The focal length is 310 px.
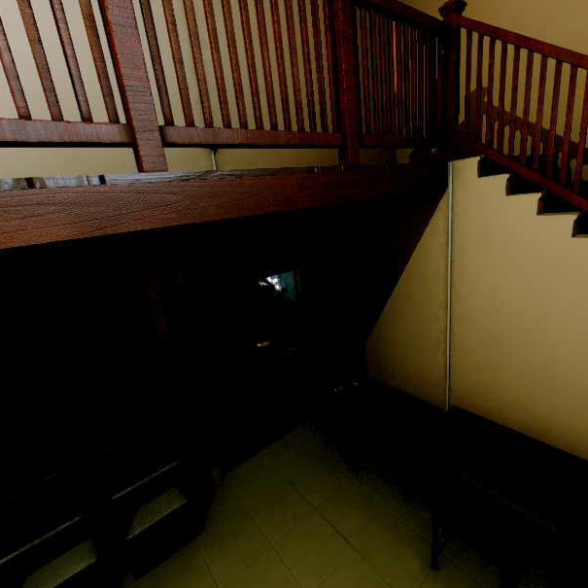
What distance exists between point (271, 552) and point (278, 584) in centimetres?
25

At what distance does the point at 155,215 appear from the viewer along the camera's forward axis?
4.02ft

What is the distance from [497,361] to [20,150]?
384cm

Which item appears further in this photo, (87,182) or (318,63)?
(318,63)

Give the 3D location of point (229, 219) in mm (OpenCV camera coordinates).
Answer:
(-615, -719, 2962)

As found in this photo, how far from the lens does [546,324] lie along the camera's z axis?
2.26m

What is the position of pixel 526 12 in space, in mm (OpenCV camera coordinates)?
(2222, -2703, 3004)

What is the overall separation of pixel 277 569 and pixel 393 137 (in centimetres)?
341

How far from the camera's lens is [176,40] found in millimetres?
1211

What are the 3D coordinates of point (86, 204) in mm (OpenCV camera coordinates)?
(-732, -316, 1081)

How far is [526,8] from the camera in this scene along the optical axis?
3.00 meters

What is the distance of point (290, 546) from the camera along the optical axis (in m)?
2.70

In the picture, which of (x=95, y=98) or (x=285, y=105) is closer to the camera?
(x=285, y=105)

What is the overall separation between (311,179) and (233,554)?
3.11 m

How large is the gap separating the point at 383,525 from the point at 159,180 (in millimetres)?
3247

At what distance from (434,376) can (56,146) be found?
328 cm

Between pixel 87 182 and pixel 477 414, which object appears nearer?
pixel 87 182

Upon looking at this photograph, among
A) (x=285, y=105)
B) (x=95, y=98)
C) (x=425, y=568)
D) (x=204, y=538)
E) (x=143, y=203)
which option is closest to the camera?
(x=143, y=203)

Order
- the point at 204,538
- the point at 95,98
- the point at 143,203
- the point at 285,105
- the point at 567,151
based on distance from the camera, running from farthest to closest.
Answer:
the point at 204,538
the point at 95,98
the point at 567,151
the point at 285,105
the point at 143,203

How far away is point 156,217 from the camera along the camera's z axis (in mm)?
1228

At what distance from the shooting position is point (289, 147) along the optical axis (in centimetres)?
162

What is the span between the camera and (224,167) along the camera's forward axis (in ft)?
9.51

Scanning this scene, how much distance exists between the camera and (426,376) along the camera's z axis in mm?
3179
